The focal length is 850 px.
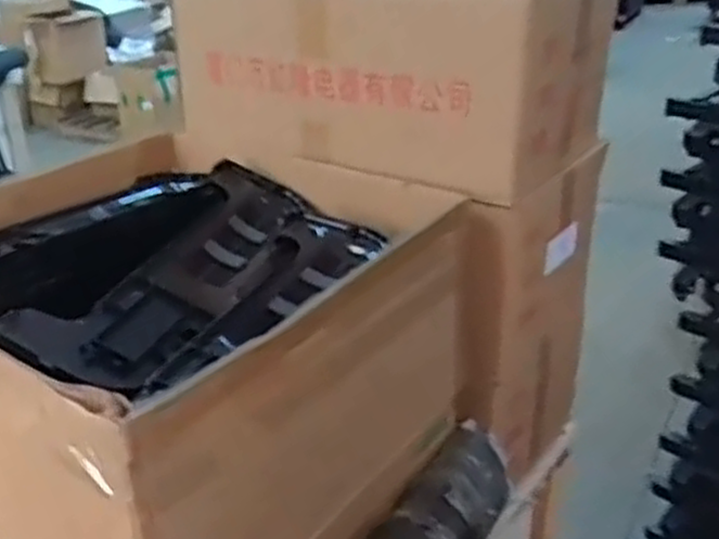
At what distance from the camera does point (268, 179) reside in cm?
121.8

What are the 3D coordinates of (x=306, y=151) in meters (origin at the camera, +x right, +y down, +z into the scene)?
(-0.078, -0.168, 1.199)

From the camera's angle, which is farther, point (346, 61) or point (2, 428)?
point (346, 61)

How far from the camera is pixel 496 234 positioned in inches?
43.49

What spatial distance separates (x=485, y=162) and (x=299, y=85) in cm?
28.6

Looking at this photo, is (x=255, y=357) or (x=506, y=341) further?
(x=506, y=341)

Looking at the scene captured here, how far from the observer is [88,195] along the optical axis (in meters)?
1.246

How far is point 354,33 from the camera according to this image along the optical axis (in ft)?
3.648

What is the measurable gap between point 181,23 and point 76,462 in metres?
0.784

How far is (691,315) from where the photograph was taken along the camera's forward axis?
1675 mm

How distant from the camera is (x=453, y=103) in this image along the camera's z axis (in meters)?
1.063

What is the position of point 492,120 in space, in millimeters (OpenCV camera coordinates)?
(158, -180, 1046)

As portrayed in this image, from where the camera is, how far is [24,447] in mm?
735

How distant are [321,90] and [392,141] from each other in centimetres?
12.5

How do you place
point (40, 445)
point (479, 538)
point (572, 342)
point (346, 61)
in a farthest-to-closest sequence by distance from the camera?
point (572, 342), point (346, 61), point (479, 538), point (40, 445)

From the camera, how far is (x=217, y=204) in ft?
3.788

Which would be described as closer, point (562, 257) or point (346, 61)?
point (346, 61)

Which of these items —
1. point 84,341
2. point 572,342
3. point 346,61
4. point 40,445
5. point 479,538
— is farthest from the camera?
point 572,342

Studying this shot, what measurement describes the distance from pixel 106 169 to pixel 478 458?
68.5 centimetres

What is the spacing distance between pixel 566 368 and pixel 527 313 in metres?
0.250

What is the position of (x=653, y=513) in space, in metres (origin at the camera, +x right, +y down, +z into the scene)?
(0.687, 0.576, 2.085)

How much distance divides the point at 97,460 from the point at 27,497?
165 millimetres

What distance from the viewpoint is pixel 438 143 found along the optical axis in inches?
43.13
